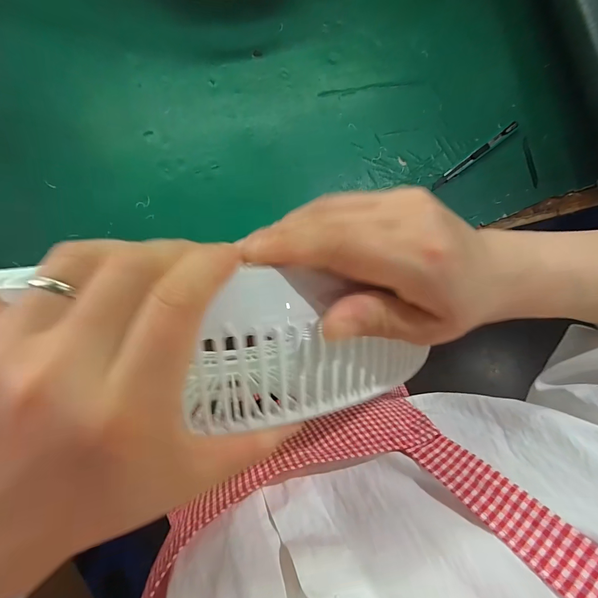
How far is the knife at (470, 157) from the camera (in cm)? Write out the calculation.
Edges: (430, 189), (518, 124)
True size parallel to the image plane ≈ 16.5 cm
Apparent size = √((518 − 430)² + (189 − 124)²) = 109 px
Focal length ≈ 340 px
Depth = focal length × true size ÷ apparent size = 340 × 16.5 ÷ 109 = 51.5 cm
